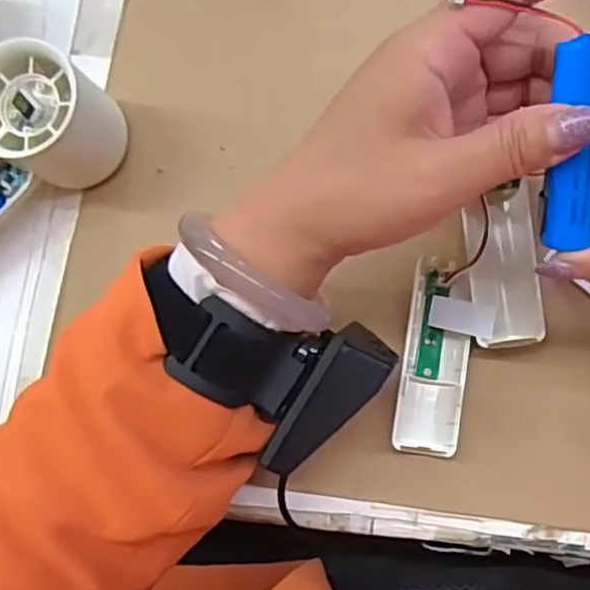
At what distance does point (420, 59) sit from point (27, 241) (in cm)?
24.9

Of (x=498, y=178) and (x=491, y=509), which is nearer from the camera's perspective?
(x=498, y=178)

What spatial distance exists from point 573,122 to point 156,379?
0.175m

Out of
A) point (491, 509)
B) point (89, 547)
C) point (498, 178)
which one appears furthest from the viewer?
point (491, 509)

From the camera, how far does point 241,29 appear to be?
39.7 cm

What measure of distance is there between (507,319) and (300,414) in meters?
0.114

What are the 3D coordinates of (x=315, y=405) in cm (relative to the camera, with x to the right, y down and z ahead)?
(1.0, 4.7, 27.8)

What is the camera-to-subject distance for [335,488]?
328mm

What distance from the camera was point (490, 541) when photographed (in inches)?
12.22

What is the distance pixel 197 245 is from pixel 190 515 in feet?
0.357

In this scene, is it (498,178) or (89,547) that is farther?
(89,547)

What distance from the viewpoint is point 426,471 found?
0.322 meters

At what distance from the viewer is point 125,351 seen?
25.9 cm

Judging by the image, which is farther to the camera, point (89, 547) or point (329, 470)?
point (329, 470)

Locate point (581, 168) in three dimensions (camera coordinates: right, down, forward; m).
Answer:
(0.103, -0.045, 0.230)

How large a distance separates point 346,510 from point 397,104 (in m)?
0.197

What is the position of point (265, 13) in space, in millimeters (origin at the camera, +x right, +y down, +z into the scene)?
(-12, -155, 398)

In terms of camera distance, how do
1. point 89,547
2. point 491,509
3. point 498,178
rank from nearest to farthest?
point 498,178
point 89,547
point 491,509

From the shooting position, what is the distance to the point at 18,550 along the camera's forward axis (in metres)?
0.270

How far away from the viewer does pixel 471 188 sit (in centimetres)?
22.4

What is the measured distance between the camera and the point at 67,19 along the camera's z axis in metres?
0.425

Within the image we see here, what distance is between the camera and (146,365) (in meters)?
0.261

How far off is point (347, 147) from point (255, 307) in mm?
69
